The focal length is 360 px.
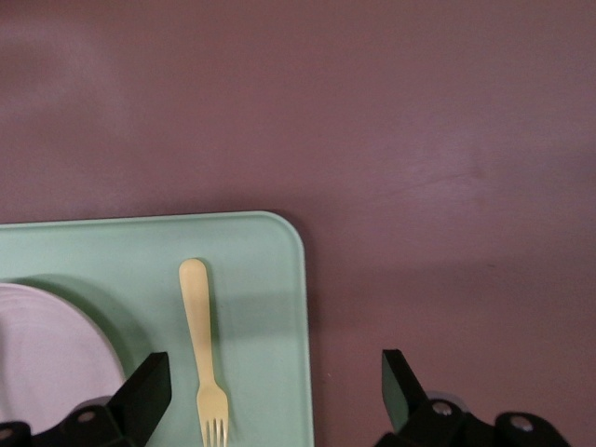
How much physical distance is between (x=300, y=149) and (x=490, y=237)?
0.16m

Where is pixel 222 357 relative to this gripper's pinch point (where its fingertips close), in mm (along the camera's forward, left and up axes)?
(135, 54, -50)

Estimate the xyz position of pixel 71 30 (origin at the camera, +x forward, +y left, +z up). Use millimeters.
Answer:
(288, 185, 157)

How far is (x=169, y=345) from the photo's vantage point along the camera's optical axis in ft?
0.99

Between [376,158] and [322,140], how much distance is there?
0.04 metres

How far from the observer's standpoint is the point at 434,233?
0.28 metres

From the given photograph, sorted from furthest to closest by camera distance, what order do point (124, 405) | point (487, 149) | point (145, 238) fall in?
point (145, 238) → point (487, 149) → point (124, 405)

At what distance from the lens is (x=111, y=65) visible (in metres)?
0.29

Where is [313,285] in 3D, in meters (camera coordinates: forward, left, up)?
(0.292, -0.010, -0.049)

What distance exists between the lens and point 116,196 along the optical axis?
0.30 meters

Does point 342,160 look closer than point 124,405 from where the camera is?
No

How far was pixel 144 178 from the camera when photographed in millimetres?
293

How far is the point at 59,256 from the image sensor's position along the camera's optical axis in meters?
0.30

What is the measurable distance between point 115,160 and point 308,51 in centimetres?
17.8

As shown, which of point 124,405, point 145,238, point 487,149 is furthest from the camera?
point 145,238

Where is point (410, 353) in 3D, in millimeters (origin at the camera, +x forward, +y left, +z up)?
(291, -89, -104)

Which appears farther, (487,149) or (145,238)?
(145,238)

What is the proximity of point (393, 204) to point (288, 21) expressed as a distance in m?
0.16

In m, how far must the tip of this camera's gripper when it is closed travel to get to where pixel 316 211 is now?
0.14

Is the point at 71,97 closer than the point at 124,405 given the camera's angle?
No

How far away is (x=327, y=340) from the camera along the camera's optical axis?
11.59 inches

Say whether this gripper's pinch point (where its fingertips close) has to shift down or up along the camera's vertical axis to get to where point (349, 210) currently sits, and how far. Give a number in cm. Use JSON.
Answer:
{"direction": "up", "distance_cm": 7.1}

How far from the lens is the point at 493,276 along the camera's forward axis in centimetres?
28.1

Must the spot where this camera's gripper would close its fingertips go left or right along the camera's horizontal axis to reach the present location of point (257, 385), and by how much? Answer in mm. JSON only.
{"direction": "left", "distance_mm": 25}

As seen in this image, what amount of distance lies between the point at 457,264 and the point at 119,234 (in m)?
0.27

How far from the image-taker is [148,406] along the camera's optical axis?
127mm

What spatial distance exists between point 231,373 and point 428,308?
0.17 m
